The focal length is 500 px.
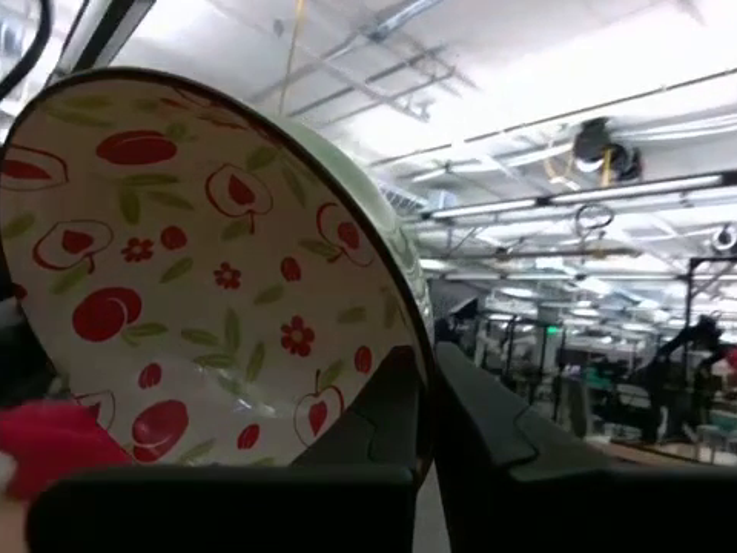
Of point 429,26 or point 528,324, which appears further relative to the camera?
point 528,324

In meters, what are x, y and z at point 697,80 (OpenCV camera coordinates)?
(2.170, -1.290, 3.249)

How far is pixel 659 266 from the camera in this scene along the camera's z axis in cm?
483.7

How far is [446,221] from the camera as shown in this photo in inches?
212.49

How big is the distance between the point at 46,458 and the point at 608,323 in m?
5.226

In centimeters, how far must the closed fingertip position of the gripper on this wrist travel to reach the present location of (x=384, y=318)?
2.8

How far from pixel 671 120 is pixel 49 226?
173.79 inches

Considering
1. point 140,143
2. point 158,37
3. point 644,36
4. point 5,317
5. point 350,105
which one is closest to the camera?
point 140,143

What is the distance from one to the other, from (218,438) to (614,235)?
5438mm

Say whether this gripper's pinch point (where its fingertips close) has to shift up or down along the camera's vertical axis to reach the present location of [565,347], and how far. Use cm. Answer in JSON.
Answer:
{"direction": "down", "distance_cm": 70.0}

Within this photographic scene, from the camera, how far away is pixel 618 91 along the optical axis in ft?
11.462

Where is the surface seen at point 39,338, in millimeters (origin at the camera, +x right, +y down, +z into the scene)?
(-96, 18, 143)

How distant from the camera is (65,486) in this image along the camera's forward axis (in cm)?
3.5

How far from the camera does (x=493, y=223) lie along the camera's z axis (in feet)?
17.232

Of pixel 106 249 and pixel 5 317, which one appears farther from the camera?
pixel 5 317

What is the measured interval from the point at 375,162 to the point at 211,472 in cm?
509.9

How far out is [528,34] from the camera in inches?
122.11

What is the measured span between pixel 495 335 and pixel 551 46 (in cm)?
293.5

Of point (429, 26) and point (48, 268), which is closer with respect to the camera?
point (48, 268)

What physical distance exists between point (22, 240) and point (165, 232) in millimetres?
38

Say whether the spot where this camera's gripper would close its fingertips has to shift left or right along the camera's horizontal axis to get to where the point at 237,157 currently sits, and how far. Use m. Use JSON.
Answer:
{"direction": "left", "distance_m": 0.045}

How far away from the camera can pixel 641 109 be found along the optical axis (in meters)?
3.633

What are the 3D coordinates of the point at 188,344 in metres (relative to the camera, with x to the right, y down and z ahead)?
(-0.057, 0.022, 0.157)

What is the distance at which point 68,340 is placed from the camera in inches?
5.80

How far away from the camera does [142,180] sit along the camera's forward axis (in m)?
0.136

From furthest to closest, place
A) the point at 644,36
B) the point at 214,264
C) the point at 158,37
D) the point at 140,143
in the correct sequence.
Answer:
the point at 158,37
the point at 644,36
the point at 214,264
the point at 140,143

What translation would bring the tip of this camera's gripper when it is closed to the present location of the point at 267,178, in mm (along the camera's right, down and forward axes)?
(-37, -45, 23)
